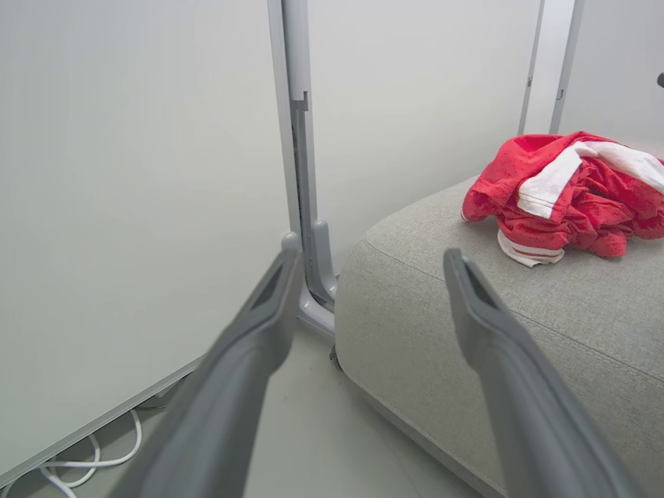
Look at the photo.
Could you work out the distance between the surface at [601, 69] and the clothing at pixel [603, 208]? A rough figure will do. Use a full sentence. Measured point to point, the surface at [601, 69] and the clothing at pixel [603, 208] are 104 cm apart.
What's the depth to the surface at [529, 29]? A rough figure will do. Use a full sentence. Seen from the camera, the surface at [529, 29] lies at a depth of 116 cm.
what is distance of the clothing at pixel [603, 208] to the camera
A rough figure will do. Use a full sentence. In this image, the depth of the clothing at pixel [603, 208] is roughly 34 cm.
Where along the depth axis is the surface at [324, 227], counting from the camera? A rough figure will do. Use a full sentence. The surface at [324, 227] lies at roughly 82 cm from the camera.
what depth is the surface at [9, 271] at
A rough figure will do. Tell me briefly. The depth of the surface at [9, 271] is 47 cm.
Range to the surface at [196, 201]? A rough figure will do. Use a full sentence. The estimated depth of the surface at [196, 201] from the camera is 61 cm.
